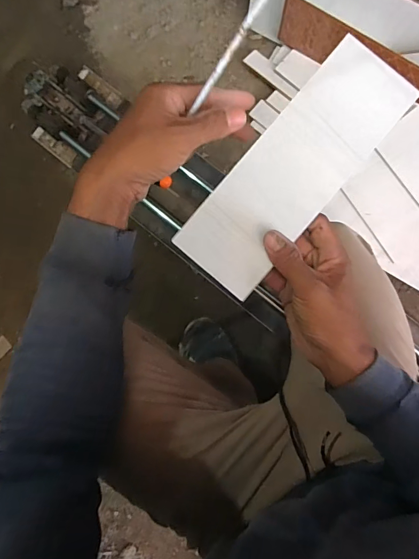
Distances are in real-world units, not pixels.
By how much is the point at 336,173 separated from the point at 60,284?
263mm

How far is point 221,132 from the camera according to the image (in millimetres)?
346

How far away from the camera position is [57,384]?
32.5cm

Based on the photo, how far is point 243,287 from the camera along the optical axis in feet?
1.180

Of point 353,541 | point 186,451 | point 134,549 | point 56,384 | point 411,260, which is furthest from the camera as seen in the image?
point 134,549

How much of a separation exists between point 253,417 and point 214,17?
2.908 feet

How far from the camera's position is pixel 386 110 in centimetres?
33.5

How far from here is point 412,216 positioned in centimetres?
72.2

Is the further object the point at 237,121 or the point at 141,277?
the point at 141,277

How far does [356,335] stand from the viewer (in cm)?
32.7

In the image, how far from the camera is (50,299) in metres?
0.333

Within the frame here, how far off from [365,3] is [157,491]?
0.889 meters

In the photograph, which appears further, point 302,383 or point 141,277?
point 141,277

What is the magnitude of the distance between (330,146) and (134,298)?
620mm

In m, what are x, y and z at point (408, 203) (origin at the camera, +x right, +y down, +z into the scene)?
(0.402, -0.153, 0.722)

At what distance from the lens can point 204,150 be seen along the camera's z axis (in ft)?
2.780

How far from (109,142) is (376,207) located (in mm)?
605

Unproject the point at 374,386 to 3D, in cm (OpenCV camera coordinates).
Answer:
(15.1, 9.7, 32.7)

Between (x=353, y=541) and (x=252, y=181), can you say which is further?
(x=252, y=181)

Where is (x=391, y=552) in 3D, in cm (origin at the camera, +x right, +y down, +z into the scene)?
(11.4, 17.1, 22.4)

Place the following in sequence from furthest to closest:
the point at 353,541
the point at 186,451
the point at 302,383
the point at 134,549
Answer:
1. the point at 134,549
2. the point at 302,383
3. the point at 186,451
4. the point at 353,541

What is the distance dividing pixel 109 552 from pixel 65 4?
1.284 m

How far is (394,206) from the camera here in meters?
0.734
